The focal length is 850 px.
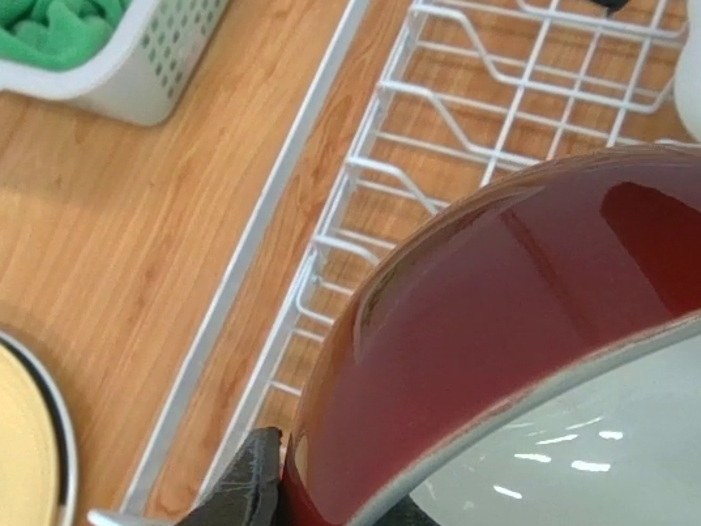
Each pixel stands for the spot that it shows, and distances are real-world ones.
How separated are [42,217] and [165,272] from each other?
97 millimetres

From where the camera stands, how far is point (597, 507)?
179 millimetres

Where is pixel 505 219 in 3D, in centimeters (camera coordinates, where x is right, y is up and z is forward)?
(2.0, 0.5, 11.1)

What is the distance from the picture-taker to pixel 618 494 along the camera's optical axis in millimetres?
179

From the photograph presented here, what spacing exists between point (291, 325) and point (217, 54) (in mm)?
217

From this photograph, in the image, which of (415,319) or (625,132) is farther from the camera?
(625,132)

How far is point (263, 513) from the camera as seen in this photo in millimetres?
101

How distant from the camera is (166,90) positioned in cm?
48.9

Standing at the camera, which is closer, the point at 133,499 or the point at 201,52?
the point at 133,499

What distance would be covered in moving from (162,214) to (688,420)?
14.59 inches

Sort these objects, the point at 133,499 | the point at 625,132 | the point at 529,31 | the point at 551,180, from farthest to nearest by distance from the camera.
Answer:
1. the point at 529,31
2. the point at 625,132
3. the point at 133,499
4. the point at 551,180

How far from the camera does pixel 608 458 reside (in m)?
0.18

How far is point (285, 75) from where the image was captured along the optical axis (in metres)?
0.51

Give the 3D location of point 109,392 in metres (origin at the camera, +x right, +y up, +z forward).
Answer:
(-0.134, -0.071, 0.459)

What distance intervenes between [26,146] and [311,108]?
25.6 centimetres

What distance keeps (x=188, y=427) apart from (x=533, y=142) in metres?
0.23

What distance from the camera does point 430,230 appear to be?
0.403 feet

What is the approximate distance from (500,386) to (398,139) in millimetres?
388

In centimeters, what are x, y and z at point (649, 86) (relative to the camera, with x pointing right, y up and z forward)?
(15.0, 8.8, 44.4)

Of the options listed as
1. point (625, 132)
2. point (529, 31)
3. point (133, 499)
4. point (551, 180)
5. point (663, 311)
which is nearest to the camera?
point (663, 311)

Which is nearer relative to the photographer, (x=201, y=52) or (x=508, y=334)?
(x=508, y=334)

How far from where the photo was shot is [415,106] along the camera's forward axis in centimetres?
47.7

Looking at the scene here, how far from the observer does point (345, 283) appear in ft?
1.47
